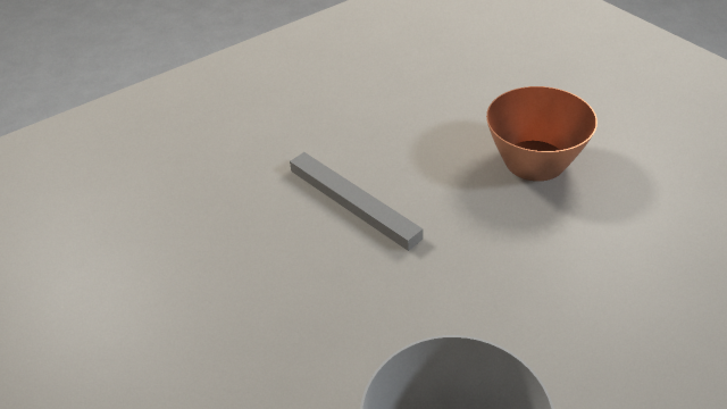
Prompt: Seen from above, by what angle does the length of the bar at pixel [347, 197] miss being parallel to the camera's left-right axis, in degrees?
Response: 45

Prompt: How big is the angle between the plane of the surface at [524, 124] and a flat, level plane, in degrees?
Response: 66

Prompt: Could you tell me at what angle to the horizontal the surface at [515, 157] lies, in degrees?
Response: 69

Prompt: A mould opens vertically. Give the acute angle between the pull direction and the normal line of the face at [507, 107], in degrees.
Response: 70

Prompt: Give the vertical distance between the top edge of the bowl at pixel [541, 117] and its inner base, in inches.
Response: 2.0

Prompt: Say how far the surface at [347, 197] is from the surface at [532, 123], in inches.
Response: 7.9

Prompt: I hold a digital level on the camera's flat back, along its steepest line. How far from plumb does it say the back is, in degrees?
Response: 44

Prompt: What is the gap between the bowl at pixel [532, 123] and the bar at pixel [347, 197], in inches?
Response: 4.2

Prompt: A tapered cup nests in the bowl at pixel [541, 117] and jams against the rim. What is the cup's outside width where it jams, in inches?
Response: 3.8

